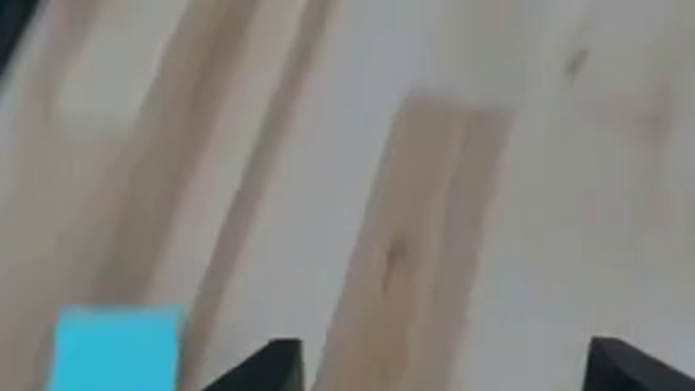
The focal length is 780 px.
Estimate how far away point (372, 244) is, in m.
0.262
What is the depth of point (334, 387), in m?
0.245
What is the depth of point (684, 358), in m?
0.240
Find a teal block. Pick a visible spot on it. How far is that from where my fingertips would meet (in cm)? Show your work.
Where the fingertips would meet: pixel (454, 372), depth ≈ 10.9 cm
Teal block: pixel (114, 343), depth ≈ 25.1 cm
Ahead = object depth - fingertip depth = 25.1 - 10.9 = 14.2 cm
Right of the fingertips ≈ -9.6 cm
Down from the fingertips ≈ 1.5 cm
Straight-line distance = √(ahead² + right² + down²) = √(14.2² + (-9.6)² + 1.5²) = 17.2 cm
